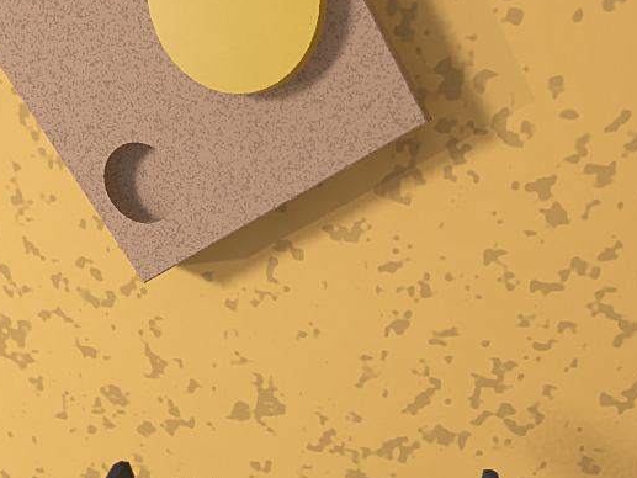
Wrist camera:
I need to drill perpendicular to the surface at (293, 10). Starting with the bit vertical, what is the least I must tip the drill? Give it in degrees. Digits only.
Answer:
0
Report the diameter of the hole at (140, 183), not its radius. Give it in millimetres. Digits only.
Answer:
26
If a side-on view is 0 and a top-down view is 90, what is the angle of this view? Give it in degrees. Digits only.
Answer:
70
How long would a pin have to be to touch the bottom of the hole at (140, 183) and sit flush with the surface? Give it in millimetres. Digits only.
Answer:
7
